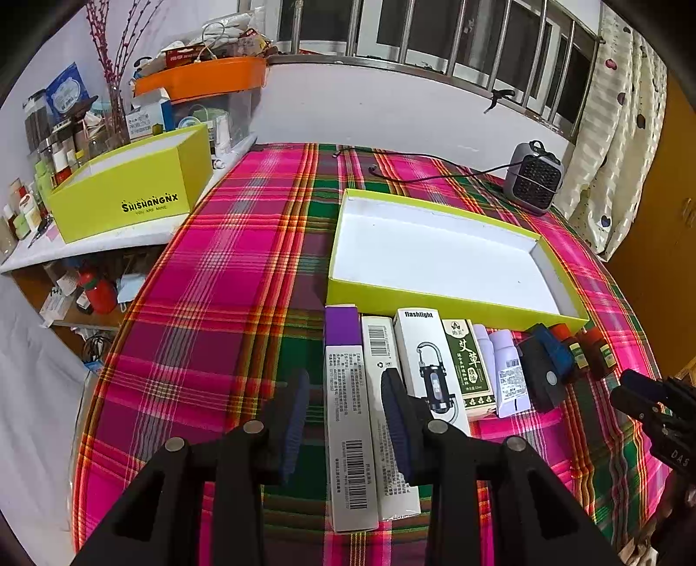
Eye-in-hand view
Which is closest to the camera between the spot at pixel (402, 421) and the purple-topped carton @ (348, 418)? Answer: The spot at pixel (402, 421) is the nearer one.
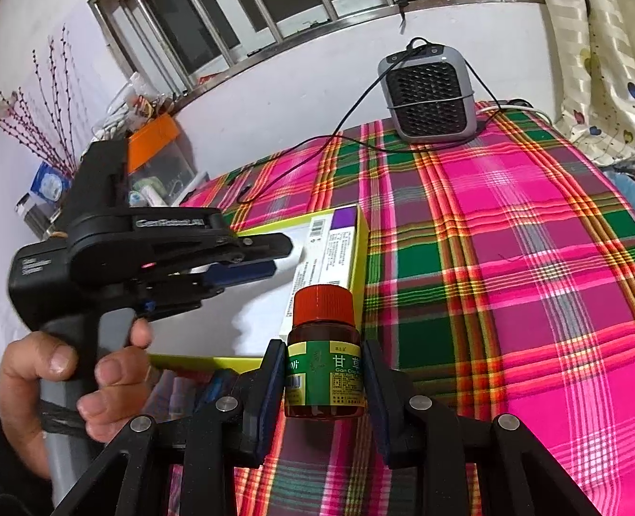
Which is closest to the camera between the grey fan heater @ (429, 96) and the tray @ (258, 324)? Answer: The tray is the nearer one.
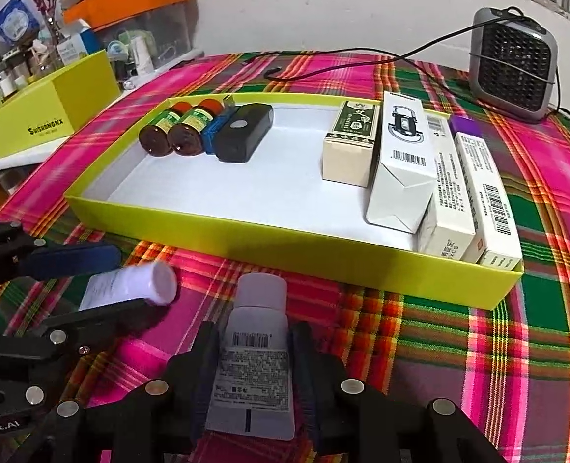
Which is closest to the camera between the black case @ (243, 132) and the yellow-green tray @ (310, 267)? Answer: The yellow-green tray is the nearer one.
